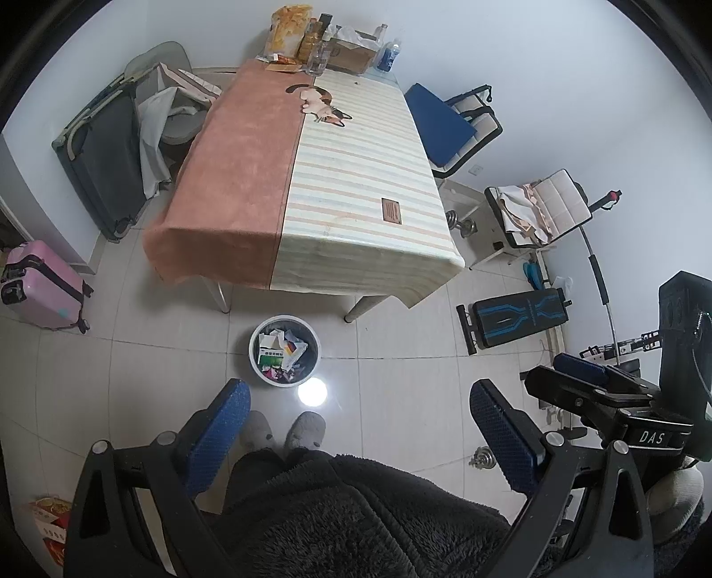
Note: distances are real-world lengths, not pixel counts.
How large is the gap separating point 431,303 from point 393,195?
0.957 m

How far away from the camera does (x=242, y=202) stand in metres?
0.520

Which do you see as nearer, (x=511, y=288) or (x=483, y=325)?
(x=483, y=325)

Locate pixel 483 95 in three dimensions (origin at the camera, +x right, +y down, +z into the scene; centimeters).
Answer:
(70.6, -120.4, 114.1)

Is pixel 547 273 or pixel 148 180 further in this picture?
pixel 547 273

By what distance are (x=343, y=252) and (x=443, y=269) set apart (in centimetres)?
28.1

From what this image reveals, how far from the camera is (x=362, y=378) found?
4.024ft

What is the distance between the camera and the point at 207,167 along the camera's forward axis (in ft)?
1.703

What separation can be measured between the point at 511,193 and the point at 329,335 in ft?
4.639

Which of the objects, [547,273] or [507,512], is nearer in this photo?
[507,512]

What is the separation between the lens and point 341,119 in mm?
737

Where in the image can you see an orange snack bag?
(287, 26)

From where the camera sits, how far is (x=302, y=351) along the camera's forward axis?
97.2cm

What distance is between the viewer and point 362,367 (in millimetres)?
1247

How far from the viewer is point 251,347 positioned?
0.858 meters

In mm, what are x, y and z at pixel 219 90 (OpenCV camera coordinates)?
(-668, -993, 868)

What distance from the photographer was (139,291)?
961 millimetres

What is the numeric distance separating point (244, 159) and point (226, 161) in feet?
0.148
